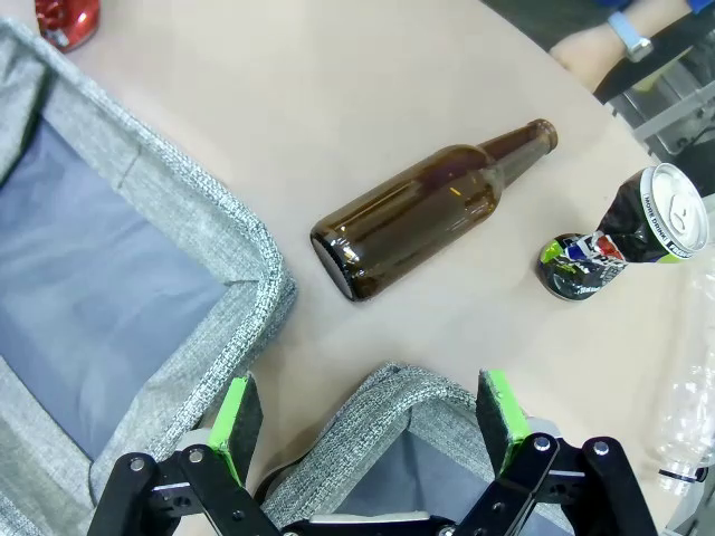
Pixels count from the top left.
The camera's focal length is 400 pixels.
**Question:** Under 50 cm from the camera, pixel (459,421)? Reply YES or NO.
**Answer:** YES

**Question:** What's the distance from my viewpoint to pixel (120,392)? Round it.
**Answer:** 22 cm

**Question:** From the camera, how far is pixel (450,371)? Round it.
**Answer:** 26 cm

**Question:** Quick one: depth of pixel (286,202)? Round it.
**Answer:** 26 cm

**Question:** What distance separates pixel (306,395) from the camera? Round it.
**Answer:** 25 cm

